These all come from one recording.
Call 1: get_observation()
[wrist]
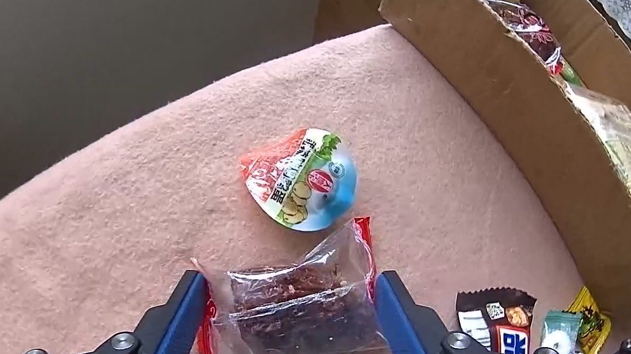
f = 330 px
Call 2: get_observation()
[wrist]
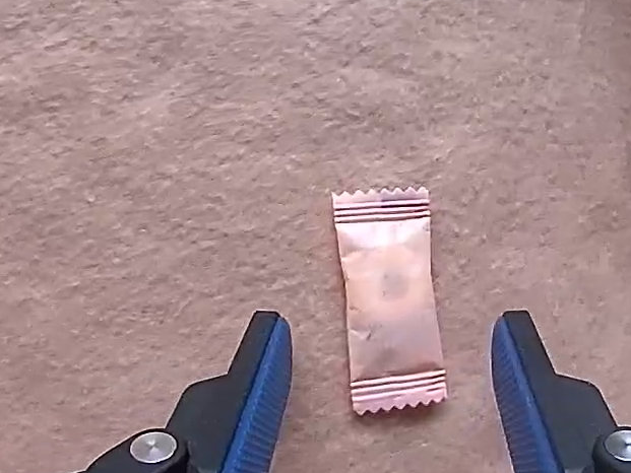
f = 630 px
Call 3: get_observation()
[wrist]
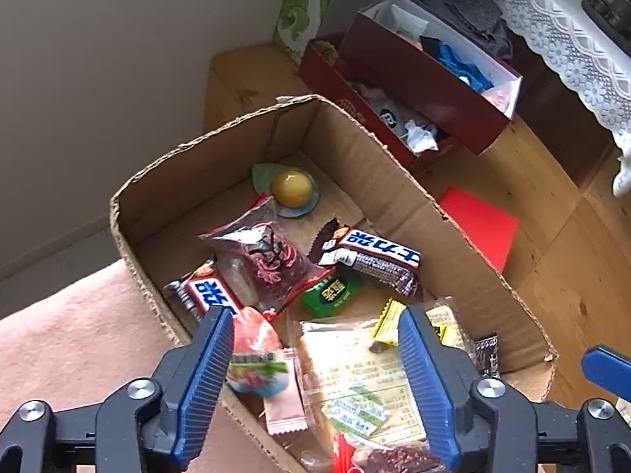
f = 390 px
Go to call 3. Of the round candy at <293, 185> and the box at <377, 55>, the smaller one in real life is the round candy.
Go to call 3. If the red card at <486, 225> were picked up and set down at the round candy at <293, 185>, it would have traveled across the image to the left.
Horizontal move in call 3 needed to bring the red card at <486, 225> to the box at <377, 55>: left.
